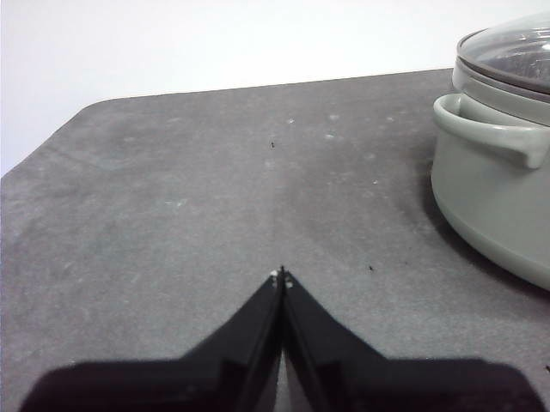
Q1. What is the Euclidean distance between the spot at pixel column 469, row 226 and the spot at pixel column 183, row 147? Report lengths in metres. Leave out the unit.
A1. 0.383

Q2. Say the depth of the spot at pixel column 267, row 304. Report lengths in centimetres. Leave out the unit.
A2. 10.4

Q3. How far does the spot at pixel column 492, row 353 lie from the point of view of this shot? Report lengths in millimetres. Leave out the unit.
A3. 235

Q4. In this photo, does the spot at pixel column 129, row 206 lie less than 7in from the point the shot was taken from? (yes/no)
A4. No.

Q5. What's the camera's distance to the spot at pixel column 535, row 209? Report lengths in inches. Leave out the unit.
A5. 9.1

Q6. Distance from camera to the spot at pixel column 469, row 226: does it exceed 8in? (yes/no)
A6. Yes.

